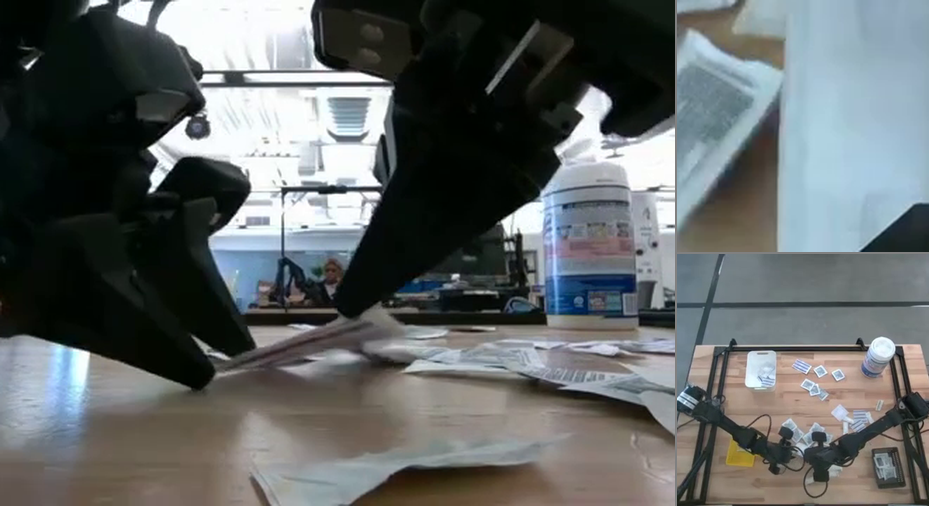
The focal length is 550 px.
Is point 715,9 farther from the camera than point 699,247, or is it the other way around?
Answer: The farther one is point 715,9.
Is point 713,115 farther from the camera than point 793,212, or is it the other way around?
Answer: The farther one is point 713,115.
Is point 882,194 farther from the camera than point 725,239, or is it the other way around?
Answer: The farther one is point 725,239.
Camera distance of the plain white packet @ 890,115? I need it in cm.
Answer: 12.3 cm, roughly.
